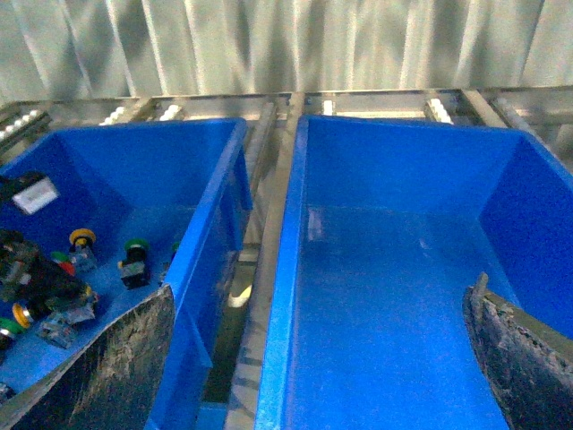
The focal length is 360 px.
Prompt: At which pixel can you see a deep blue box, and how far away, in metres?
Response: (394, 296), 0.512 meters

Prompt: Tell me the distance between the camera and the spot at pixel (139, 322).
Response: 0.083 meters

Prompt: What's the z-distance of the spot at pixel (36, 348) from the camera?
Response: 0.439 meters

